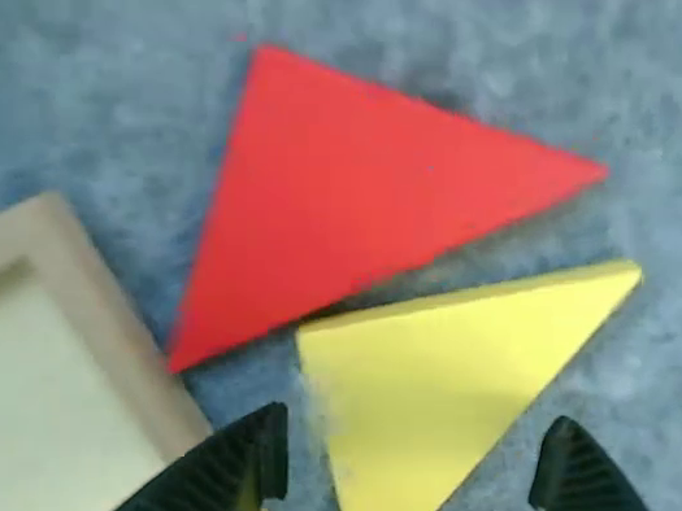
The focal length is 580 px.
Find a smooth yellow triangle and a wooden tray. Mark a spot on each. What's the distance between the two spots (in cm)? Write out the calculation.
Smooth yellow triangle: at (422, 381), depth ≈ 12.1 cm
Wooden tray: at (39, 407), depth ≈ 13.9 cm
Gap across the image ≈ 8.8 cm
Depth gap = 13.9 - 12.1 = 1.8 cm
Distance = sqrt(gap across the image^2 + depth gap^2) = sqrt(8.8^2 + 1.8^2) = 9.0 cm
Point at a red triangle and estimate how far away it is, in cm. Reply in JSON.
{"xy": [351, 180], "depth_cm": 11.0}
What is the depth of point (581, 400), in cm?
12.9
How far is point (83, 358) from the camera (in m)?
0.133
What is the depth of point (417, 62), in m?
0.111
